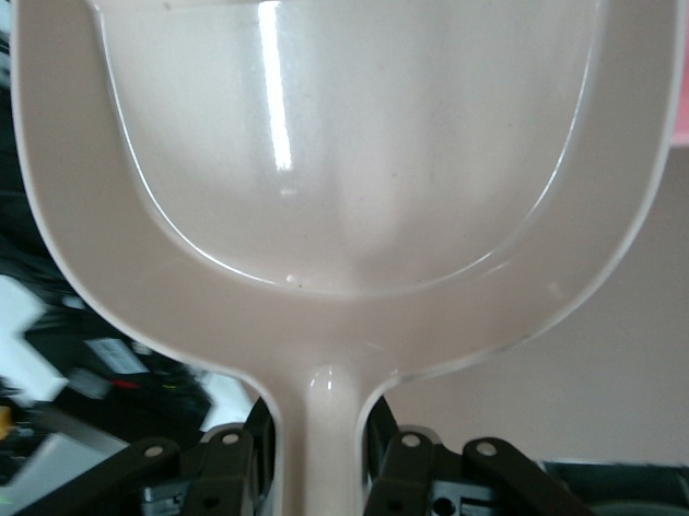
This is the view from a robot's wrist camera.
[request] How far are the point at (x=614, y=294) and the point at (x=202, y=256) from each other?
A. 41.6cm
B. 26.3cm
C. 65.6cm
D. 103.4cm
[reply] A. 41.6cm
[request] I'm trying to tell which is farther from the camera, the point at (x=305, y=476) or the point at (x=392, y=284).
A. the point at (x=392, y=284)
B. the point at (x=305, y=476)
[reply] A. the point at (x=392, y=284)
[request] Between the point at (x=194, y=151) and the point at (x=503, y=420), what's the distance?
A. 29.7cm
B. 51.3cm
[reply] B. 51.3cm
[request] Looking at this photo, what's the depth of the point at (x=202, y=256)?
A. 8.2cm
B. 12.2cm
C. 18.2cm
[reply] C. 18.2cm
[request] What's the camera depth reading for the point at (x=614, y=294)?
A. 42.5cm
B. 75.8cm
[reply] A. 42.5cm
